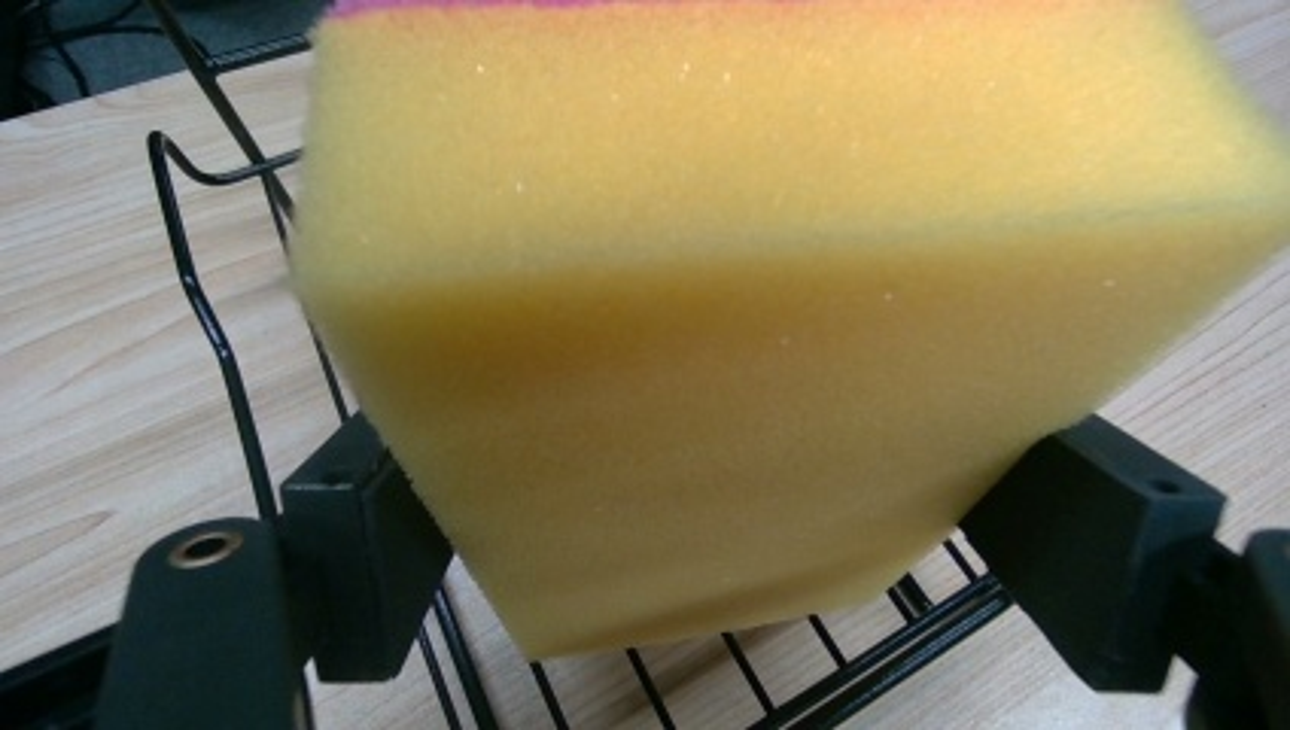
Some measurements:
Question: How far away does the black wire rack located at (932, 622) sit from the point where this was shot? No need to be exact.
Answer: 13 cm.

